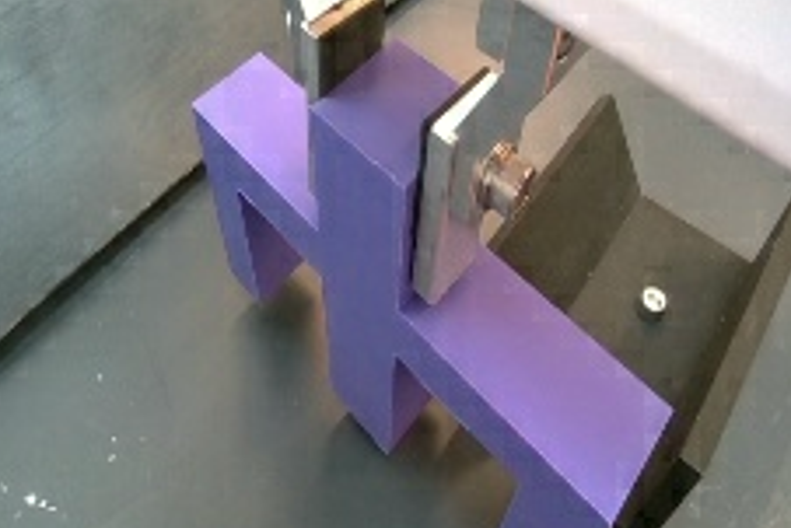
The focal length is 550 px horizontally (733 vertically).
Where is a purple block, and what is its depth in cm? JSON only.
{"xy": [575, 424], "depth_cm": 14.0}
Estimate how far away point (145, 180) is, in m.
0.267
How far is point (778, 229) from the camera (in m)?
0.201
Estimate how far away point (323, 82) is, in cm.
14.2
